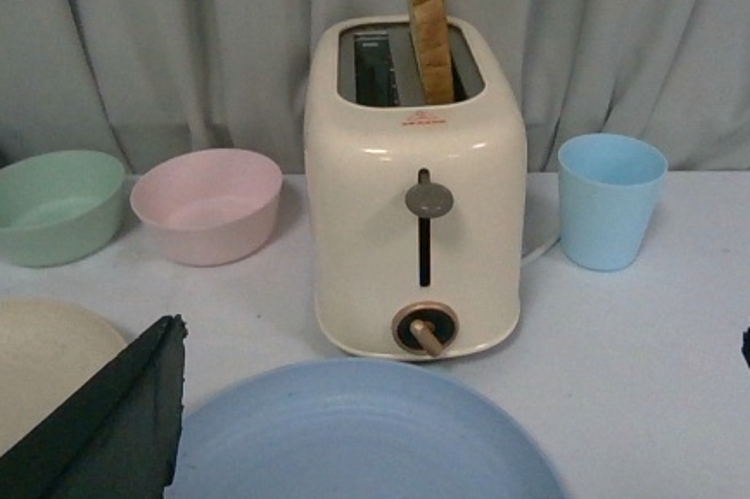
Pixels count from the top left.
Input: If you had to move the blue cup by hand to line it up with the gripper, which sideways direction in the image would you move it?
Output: left
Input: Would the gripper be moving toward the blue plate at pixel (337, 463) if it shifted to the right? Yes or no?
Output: no
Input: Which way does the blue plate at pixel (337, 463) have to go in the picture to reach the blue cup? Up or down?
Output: up
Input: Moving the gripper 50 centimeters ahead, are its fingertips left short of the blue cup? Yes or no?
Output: no
